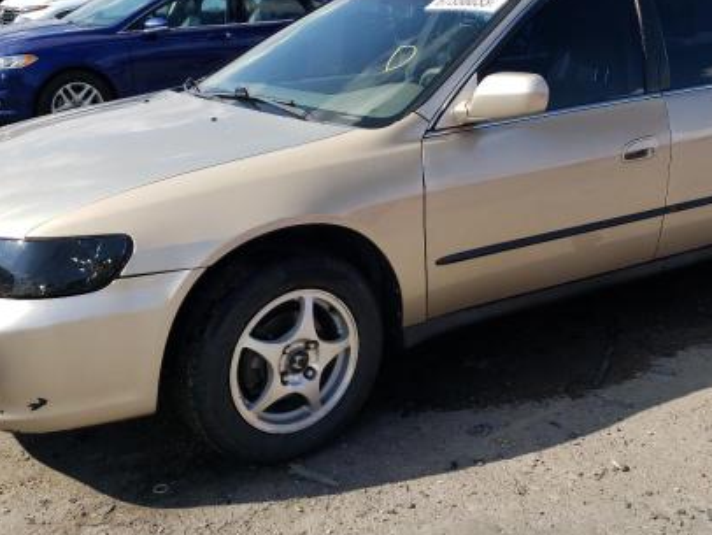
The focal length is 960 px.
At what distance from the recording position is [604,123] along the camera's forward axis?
387 cm

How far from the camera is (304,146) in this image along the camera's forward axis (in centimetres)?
330

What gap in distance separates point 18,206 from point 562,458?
1.97 m

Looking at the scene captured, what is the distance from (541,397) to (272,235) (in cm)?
134

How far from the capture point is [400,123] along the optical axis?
3.42 m

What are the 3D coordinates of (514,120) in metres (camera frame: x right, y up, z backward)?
(0.61, 0.56, -3.64)

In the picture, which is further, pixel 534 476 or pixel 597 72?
pixel 597 72

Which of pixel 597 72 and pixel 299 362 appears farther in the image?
pixel 597 72

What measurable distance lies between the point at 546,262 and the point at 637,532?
1224 mm

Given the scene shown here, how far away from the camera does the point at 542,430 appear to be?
140 inches

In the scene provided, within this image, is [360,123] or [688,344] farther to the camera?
[688,344]

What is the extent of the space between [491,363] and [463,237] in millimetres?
810

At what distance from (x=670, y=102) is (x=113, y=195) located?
2.43 metres

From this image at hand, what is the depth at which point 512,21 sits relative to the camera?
146 inches

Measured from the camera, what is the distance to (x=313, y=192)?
10.5 ft

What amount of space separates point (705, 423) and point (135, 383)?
6.76 feet

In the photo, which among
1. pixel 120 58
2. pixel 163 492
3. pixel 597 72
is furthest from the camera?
pixel 120 58

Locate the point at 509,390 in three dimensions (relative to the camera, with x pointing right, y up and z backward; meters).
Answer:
(0.61, -0.49, -3.88)

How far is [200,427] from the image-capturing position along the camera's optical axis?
314cm

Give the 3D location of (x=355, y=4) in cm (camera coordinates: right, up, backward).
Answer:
(0, 122, -440)

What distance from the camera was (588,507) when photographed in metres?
3.04

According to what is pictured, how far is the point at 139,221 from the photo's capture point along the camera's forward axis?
2.92 metres

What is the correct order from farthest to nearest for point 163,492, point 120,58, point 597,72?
point 120,58 → point 597,72 → point 163,492
